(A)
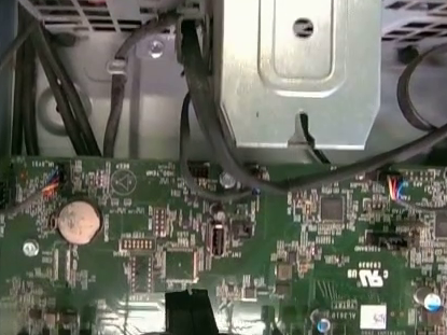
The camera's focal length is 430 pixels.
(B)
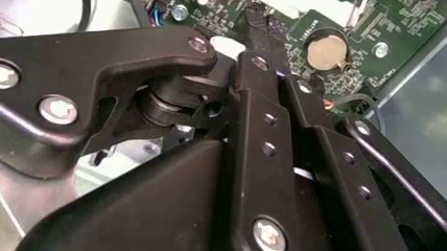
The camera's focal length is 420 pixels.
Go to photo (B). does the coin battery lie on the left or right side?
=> right
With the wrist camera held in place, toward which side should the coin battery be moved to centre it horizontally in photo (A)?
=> right
